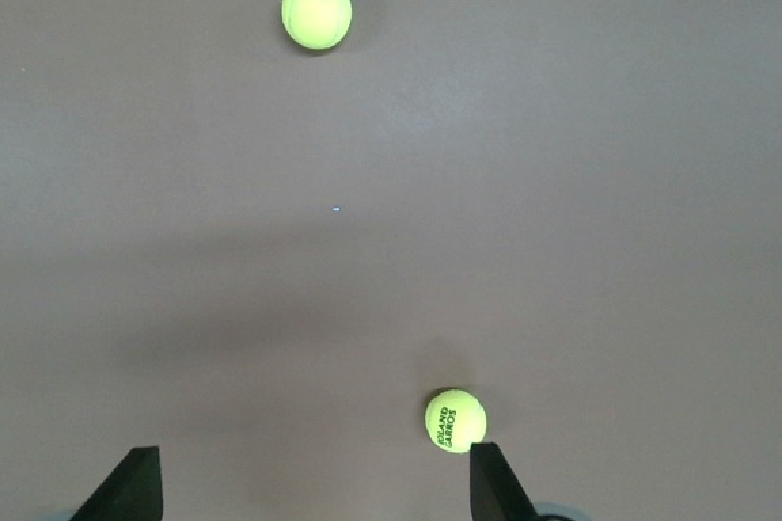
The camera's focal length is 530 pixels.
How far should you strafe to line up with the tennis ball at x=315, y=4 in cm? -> left by 1.9
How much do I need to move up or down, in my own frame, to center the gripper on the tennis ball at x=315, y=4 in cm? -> up by 26.0
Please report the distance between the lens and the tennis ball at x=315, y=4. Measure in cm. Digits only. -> 48.8
